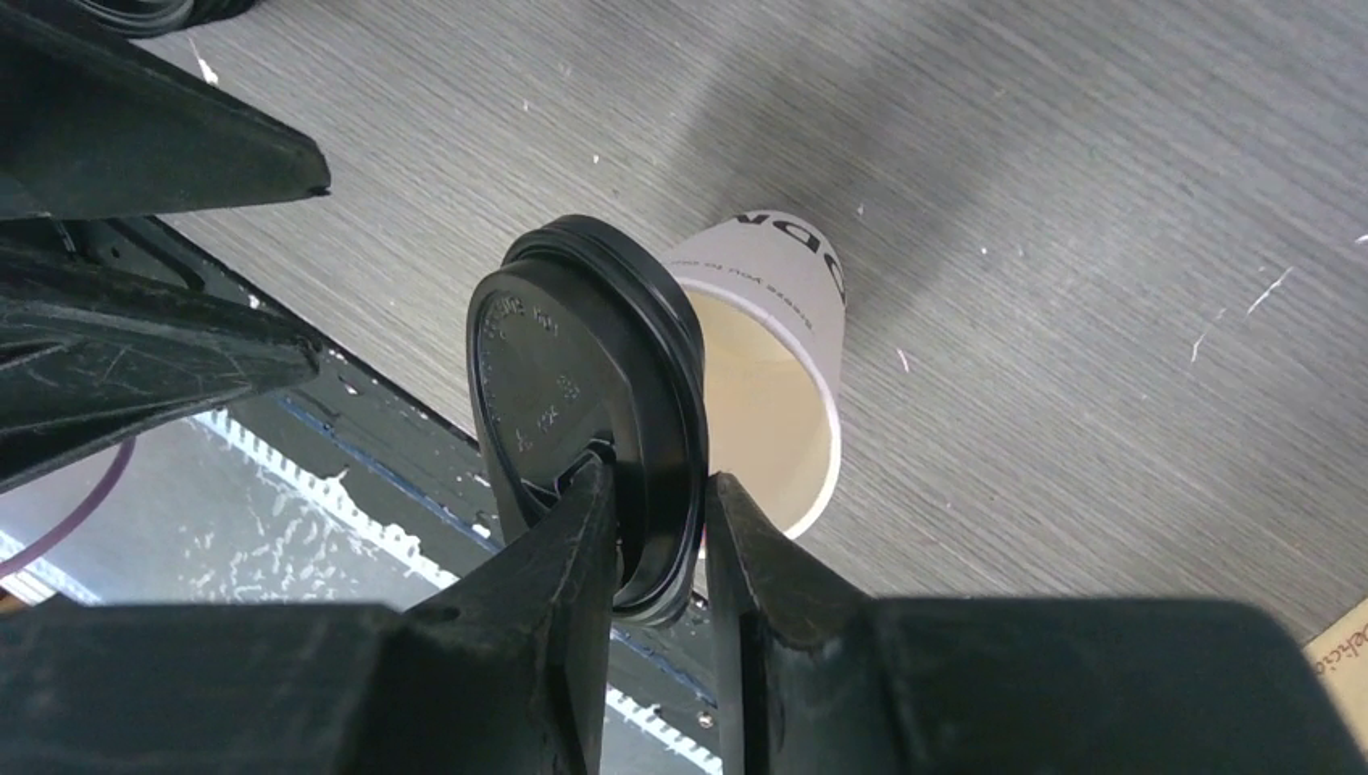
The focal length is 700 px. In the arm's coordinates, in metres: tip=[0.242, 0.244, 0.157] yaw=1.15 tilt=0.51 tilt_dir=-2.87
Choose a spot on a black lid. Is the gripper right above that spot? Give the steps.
Black lid: pixel (581, 326)
Where the gripper would land: (661, 481)
Error right in the picture ≈ -0.013 m
Error up in the picture ≈ 0.036 m
Picture right, in the arm's axes = (cos(yaw), sin(yaw)) = (cos(1.15), sin(1.15)) = (0.408, 0.913)
Picture up, in the arm's axes = (-sin(yaw), cos(yaw)) = (-0.913, 0.408)
Move = error right × picture right + error up × picture up = -0.013 × (0.408, 0.913) + 0.036 × (-0.913, 0.408) = (-0.038, 0.003) m
Target = tip + move = (0.242, 0.244) + (-0.038, 0.003) = (0.204, 0.247) m
Distance to move = √((-0.038)² + 0.003²) = 0.038 m
Lined up (within 0.02 m)? 0.038 ≥ 0.02, so no
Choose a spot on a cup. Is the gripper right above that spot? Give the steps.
Cup: pixel (757, 267)
Where the gripper would land: (661, 481)
Error right in the picture ≈ 0.004 m
Error up in the picture ≈ 0.028 m
Picture right, in the arm's axes = (cos(yaw), sin(yaw)) = (cos(1.15), sin(1.15)) = (0.408, 0.913)
Picture up, in the arm's axes = (-sin(yaw), cos(yaw)) = (-0.913, 0.408)
Move = error right × picture right + error up × picture up = 0.004 × (0.408, 0.913) + 0.028 × (-0.913, 0.408) = (-0.024, 0.015) m
Target = tip + move = (0.242, 0.244) + (-0.024, 0.015) = (0.218, 0.259) m
Distance to move = √((-0.024)² + 0.015²) = 0.028 m
Lined up (within 0.02 m)? 0.028 ≥ 0.02, so no
